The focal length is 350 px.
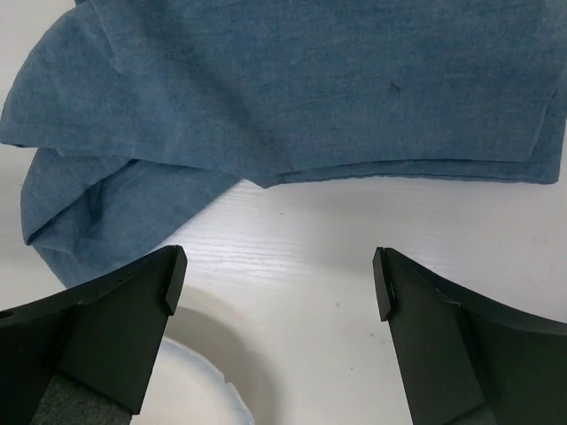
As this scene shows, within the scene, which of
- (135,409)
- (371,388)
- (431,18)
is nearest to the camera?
(135,409)

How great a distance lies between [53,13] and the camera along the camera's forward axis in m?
0.233

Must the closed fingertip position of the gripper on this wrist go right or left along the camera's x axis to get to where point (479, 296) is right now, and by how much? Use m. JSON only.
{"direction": "right", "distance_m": 0.056}

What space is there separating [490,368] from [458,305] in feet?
0.065

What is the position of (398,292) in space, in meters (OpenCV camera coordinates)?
(0.038, 0.030, 0.124)

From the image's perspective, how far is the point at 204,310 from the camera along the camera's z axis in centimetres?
29.1

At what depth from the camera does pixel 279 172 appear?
0.242 m

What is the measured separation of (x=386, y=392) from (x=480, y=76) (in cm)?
25.5

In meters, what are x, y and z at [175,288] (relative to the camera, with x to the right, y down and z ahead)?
(-0.049, 0.033, 0.146)

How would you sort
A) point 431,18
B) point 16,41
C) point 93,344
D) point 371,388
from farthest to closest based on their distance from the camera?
point 371,388, point 16,41, point 431,18, point 93,344

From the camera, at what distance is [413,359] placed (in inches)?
4.25

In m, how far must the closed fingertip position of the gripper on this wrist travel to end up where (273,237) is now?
0.116

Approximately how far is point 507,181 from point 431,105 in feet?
0.243

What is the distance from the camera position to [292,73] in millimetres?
223

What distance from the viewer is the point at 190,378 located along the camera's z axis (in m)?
0.314

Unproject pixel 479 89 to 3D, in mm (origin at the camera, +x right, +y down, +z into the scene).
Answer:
(116, -74, 213)

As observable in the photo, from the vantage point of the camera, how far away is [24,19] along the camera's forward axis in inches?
9.31

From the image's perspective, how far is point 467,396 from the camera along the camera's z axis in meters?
0.074

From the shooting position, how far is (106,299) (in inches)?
3.66

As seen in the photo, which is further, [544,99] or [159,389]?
[159,389]

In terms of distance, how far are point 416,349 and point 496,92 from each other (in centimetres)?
18.0

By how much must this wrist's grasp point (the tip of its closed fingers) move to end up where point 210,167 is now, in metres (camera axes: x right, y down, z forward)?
(-0.046, -0.046, 0.074)

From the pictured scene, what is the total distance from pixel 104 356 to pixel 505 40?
0.251 m

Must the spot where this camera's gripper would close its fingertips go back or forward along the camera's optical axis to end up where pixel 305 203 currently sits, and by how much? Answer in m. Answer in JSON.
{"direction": "forward", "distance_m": 0.104}

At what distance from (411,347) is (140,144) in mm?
193

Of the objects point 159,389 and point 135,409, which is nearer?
point 135,409
